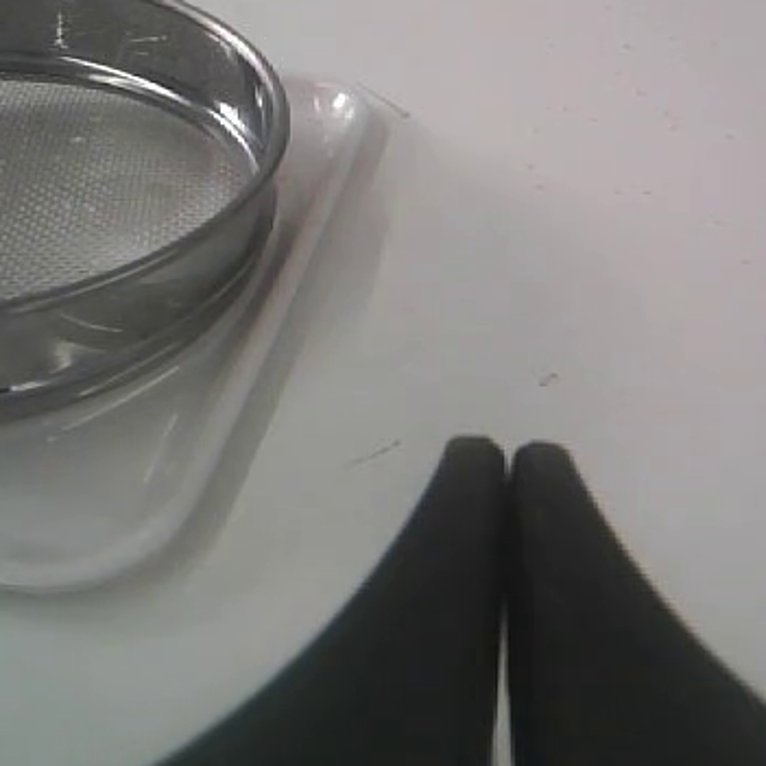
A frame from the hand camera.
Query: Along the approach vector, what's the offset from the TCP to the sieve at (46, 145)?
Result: 11.6 in
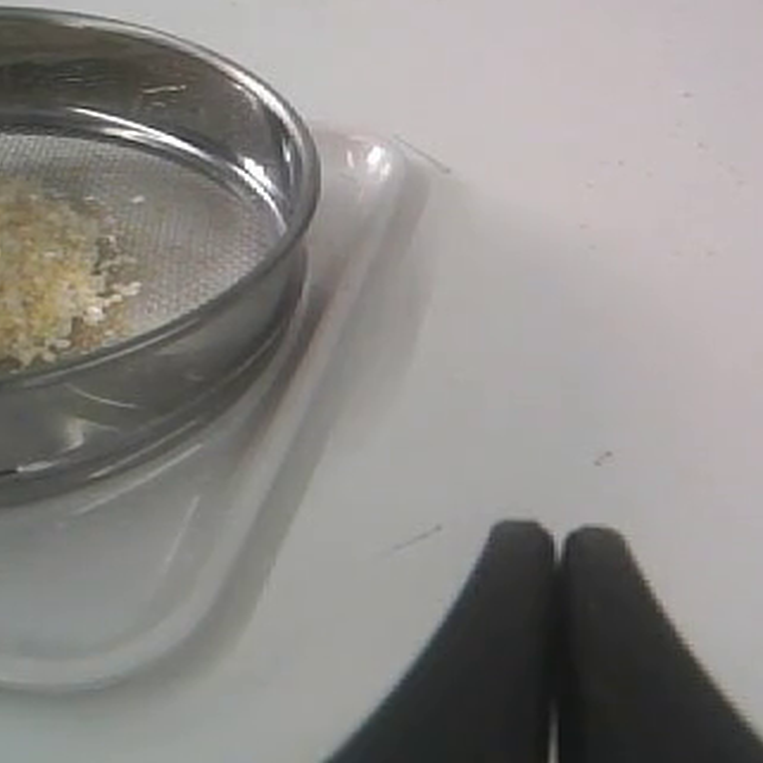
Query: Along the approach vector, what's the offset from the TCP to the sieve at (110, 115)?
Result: 12.9 in
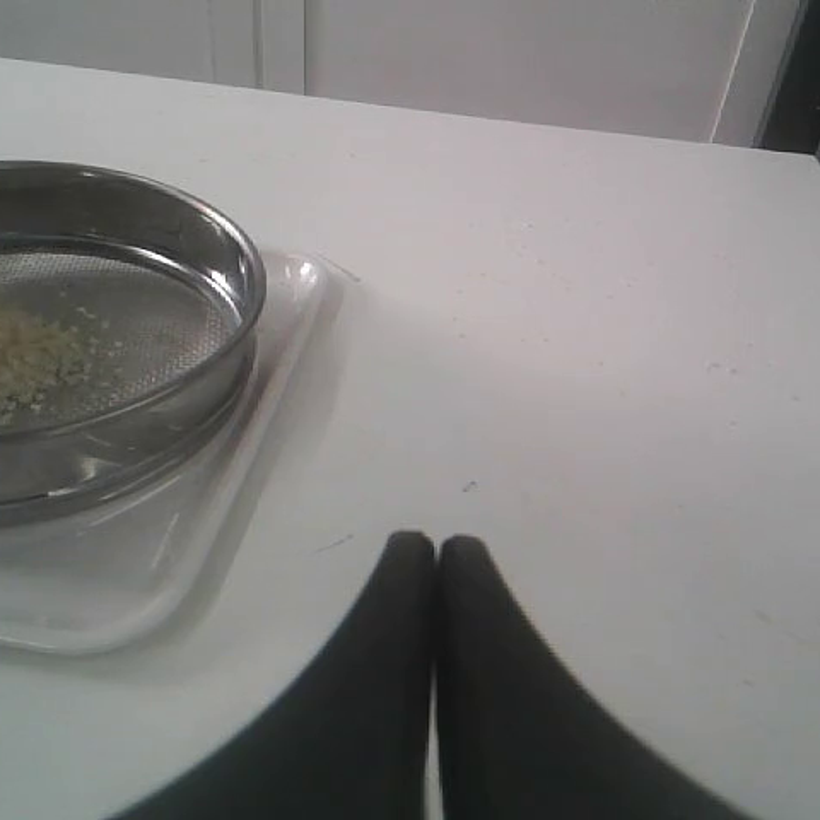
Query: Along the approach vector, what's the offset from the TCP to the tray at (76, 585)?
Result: 5.9 in
